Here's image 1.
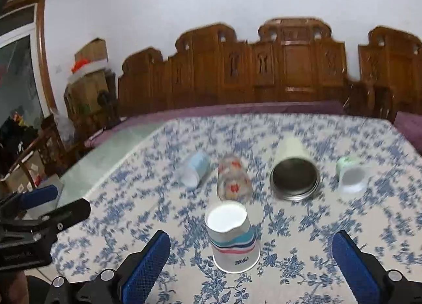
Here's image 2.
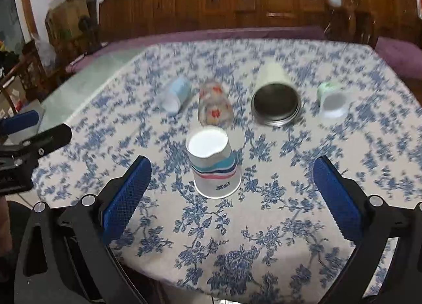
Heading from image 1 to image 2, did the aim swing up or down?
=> Down.
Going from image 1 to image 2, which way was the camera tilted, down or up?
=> Down.
